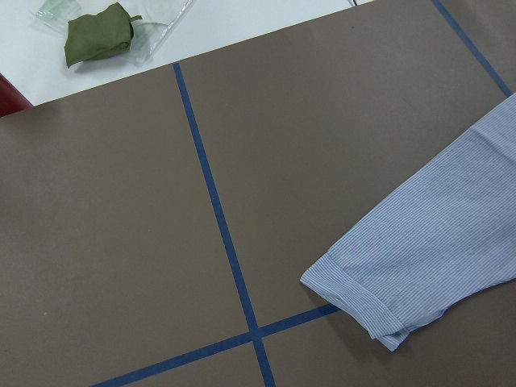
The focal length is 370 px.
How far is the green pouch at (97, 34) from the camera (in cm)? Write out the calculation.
Actual span ≈ 12.8 cm
Edge pixels: (65, 44), (132, 24)
Span in pixels = sqrt((132 - 65)^2 + (44 - 24)^2) = 70 px
Distance = focal length * actual span / span in pixels = 370 * 12.8 / 70 = 67.7 cm
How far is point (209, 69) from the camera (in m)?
0.545
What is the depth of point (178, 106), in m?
0.523
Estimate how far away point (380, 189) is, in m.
0.447
